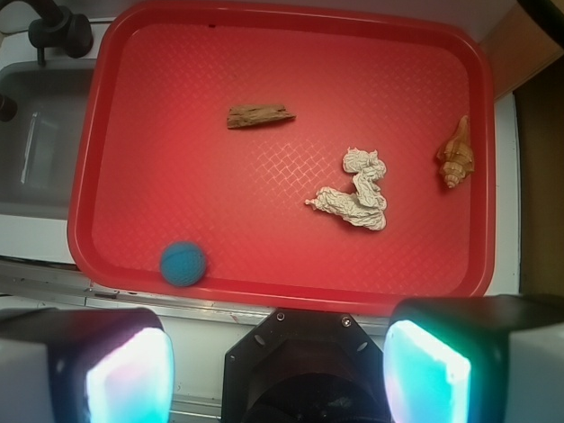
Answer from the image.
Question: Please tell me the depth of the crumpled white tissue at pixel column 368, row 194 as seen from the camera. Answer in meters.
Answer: 0.269

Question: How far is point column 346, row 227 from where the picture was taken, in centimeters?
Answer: 29.2

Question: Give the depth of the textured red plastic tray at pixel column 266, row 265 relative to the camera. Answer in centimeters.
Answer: 28.6

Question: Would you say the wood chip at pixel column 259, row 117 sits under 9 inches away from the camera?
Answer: no

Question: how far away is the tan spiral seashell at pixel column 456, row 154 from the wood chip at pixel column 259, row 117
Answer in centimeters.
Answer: 19.3

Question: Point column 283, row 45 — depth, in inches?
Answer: 12.3

